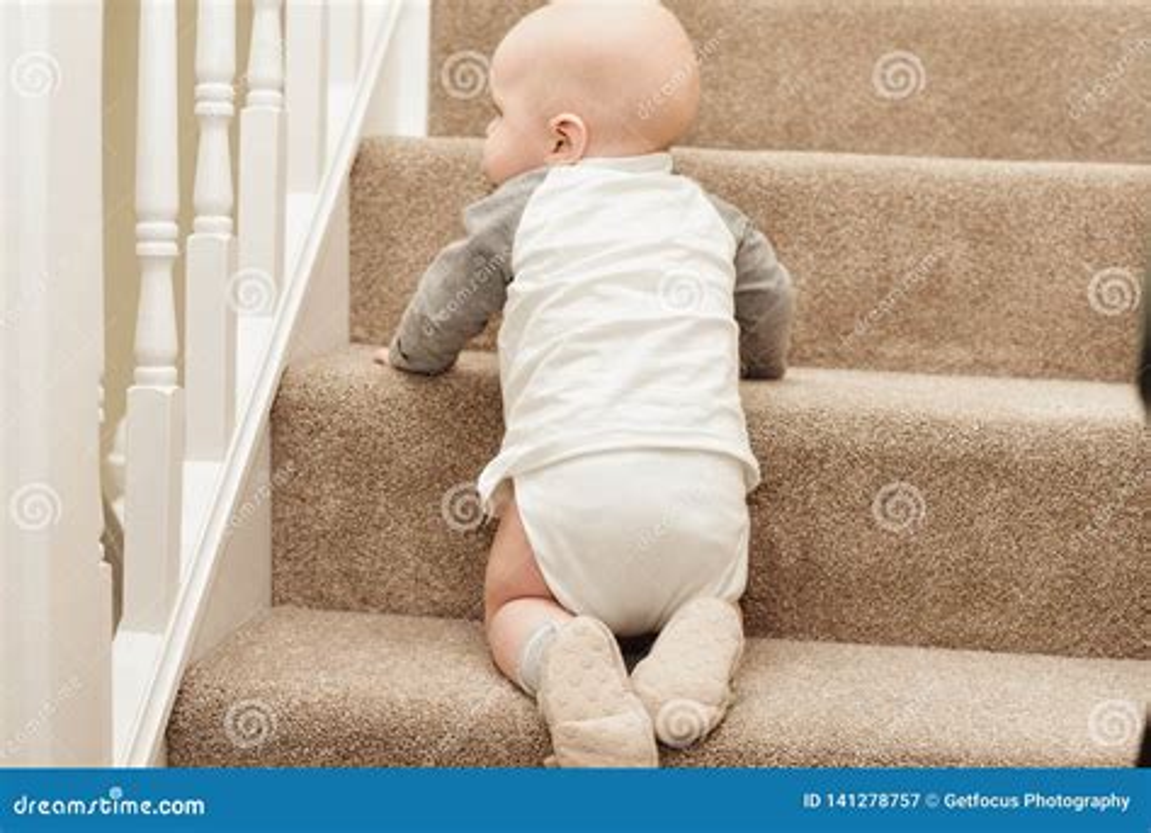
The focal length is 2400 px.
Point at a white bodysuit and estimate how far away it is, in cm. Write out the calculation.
Pixel: (615, 377)
Edge pixels: (581, 163), (659, 625)
Span in the image = sqrt((659 - 581)^2 + (625 - 163)^2) = 469 px
True span: about 34.3 cm
Depth = focal length * true span / span in the image = 2400 * 34.3 / 469 = 175.5 cm
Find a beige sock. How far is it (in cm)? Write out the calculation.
Pixel: (690, 671)
Edge pixels: (664, 741), (717, 601)
Span in the image = sqrt((717 - 664)^2 + (741 - 601)^2) = 150 px
True span: about 10.4 cm
Depth = focal length * true span / span in the image = 2400 * 10.4 / 150 = 166.4 cm
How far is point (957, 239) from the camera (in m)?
2.072
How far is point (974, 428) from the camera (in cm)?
183.8
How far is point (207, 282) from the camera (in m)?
1.823
